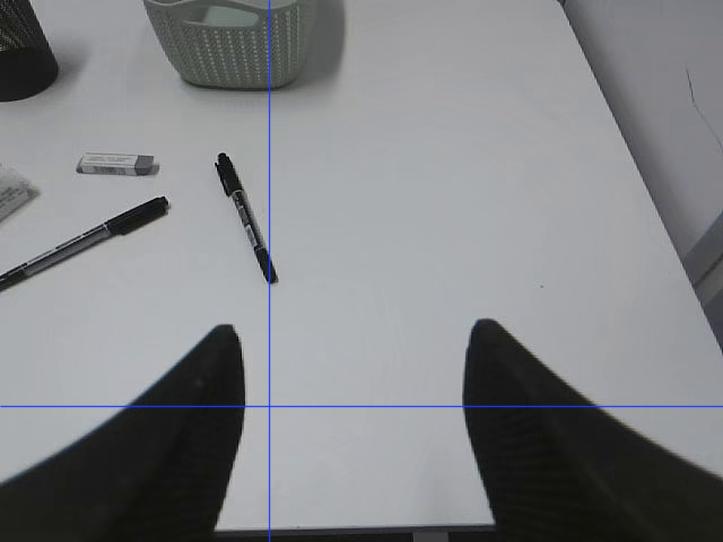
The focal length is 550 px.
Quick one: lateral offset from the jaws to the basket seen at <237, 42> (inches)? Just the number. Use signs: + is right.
-3.8

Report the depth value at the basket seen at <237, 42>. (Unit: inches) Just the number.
18.9

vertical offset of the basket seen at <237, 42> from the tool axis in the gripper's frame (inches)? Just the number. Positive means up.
+1.5

